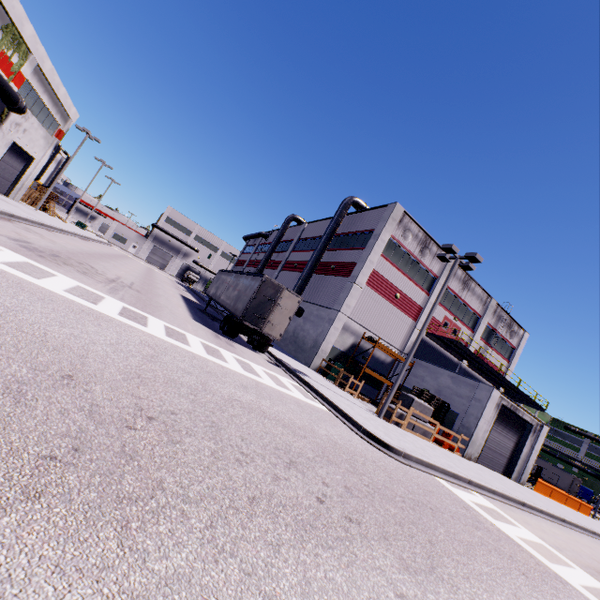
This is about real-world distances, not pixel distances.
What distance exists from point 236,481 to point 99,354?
330cm

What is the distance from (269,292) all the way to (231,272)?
916 centimetres

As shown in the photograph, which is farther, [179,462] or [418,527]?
[418,527]

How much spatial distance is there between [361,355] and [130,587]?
2392cm

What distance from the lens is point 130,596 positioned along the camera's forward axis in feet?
6.11

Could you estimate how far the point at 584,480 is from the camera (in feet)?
199

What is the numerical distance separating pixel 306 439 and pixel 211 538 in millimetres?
4308

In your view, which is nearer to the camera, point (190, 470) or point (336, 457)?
point (190, 470)

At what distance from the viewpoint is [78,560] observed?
1902 millimetres

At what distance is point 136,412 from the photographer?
399cm

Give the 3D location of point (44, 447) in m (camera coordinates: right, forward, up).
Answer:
(-2.23, 2.62, -1.29)

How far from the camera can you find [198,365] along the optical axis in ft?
25.9

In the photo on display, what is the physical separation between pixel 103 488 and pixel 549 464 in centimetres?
6660

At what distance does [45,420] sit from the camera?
116 inches

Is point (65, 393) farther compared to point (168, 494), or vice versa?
point (65, 393)

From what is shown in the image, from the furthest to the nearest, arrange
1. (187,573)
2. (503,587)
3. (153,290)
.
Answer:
(153,290)
(503,587)
(187,573)

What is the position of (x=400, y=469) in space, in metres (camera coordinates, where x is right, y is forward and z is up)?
(2.92, 8.70, -4.90)

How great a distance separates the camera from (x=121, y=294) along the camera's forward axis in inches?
467

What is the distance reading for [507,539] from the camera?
7.56 meters

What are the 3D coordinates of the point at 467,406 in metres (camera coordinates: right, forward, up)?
(11.37, 20.38, -7.23)

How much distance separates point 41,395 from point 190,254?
8189cm

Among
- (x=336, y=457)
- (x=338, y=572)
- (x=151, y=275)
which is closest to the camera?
(x=338, y=572)

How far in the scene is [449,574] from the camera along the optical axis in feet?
14.0
